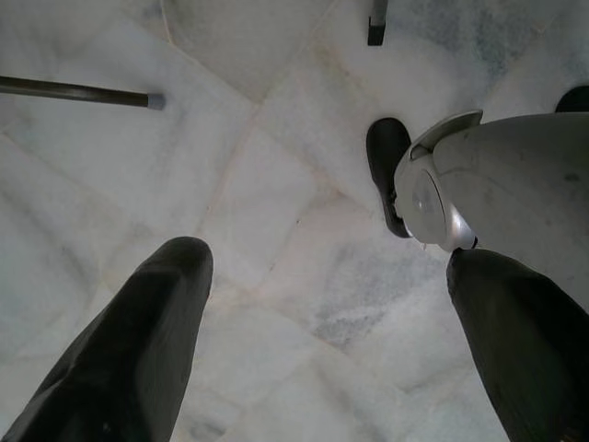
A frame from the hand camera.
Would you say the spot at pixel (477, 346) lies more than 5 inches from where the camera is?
no

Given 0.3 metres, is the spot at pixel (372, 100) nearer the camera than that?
no

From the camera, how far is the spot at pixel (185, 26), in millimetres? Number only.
566

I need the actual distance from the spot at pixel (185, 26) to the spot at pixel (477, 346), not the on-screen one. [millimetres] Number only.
615

